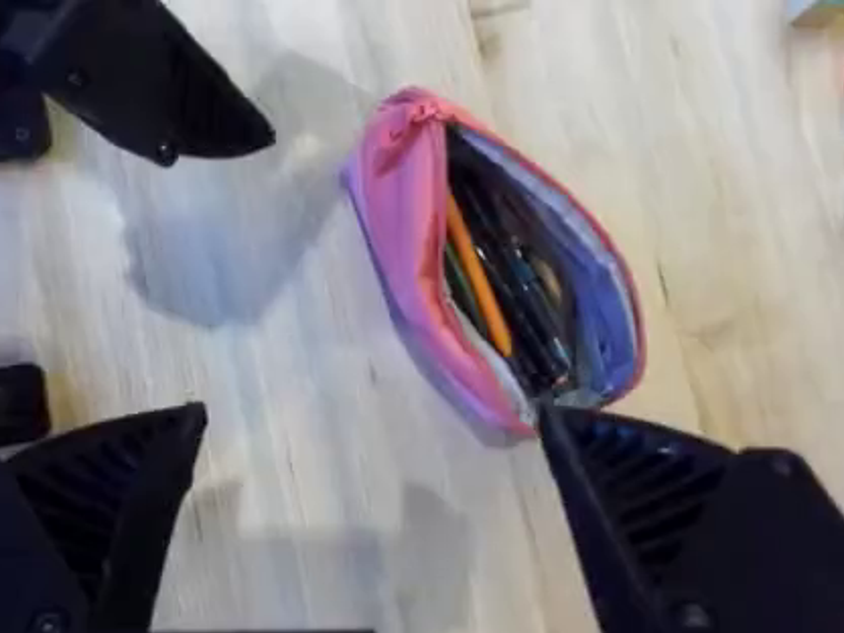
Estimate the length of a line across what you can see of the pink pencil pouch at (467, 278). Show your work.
True size ~ 12.0 cm
Endpoints: (405, 331), (568, 195)
Size in the image = sqrt((568 - 405)**2 + (331 - 195)**2) = 212 px
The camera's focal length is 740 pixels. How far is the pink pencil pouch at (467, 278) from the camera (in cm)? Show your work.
Distance = focal length * true size / size in the image = 740 * 12.0 / 212 = 41.9 cm
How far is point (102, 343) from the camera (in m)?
0.455
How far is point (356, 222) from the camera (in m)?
0.487
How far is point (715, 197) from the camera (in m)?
0.525
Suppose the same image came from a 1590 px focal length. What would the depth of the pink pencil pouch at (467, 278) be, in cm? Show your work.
Distance = focal length * true size / size in the image = 1590 * 12.0 / 212 = 90.0 cm
